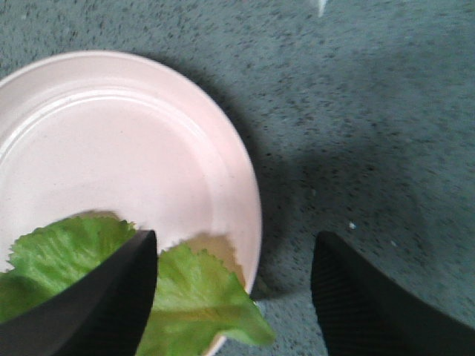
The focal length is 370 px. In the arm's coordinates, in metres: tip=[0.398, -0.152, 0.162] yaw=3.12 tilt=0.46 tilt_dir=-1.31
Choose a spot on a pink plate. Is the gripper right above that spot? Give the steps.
Pink plate: pixel (107, 133)
Where the gripper would land: (254, 232)
Gap right in the image ≈ -0.097 m
Gap up in the image ≈ 0.059 m
Image right, in the arm's axes = (cos(yaw), sin(yaw)) = (cos(3.12), sin(3.12)) = (-1.000, 0.022)
Image up, in the arm's axes = (-sin(yaw), cos(yaw)) = (-0.022, -1.000)
Move = gap right · image right + gap up · image up = -0.097 · (-1.000, 0.022) + 0.059 · (-0.022, -1.000) = (0.096, -0.061) m
Goal = tip + move = (0.398, -0.152) + (0.096, -0.061) = (0.494, -0.213) m
Length of the move = √(0.096² + (-0.061)²) = 0.114 m
Lined up (within 0.02 m)? 0.114 ≥ 0.02, so no
